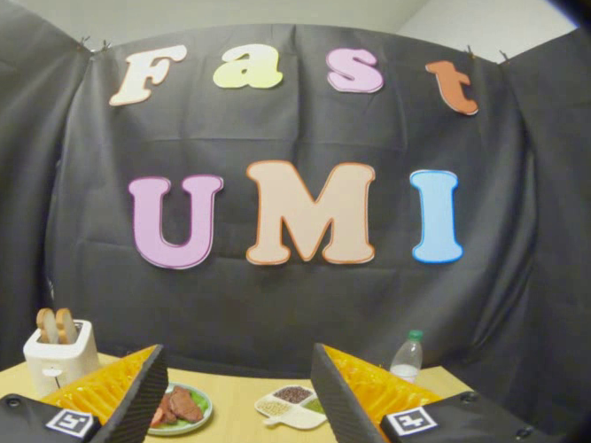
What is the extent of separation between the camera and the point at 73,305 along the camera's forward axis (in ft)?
2.392

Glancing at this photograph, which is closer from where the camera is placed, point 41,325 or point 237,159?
point 41,325

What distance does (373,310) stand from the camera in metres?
0.797

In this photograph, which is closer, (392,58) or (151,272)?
(151,272)

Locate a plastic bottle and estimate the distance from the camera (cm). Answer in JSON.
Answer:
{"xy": [407, 356], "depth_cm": 48.7}

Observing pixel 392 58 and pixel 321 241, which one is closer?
pixel 321 241

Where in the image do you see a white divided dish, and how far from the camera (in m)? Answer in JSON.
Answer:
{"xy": [293, 407], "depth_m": 0.504}

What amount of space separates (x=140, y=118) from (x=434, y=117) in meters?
1.013

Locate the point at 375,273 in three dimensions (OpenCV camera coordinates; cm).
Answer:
(23.5, 16.7, 81.0)

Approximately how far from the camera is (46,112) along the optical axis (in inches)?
27.83

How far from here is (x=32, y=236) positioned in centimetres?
68.7

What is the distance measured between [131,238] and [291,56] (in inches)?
35.80

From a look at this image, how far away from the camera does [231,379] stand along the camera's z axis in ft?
2.097

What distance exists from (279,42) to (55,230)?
114.0 centimetres

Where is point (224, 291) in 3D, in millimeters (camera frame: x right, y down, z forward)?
(-198, 226, 784)

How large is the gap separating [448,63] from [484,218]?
2.443 ft

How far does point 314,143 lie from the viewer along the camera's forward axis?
2.806 feet

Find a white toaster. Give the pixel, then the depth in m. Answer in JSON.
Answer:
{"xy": [58, 353], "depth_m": 0.343}

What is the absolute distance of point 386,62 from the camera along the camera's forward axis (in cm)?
90.4

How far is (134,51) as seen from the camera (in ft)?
2.901
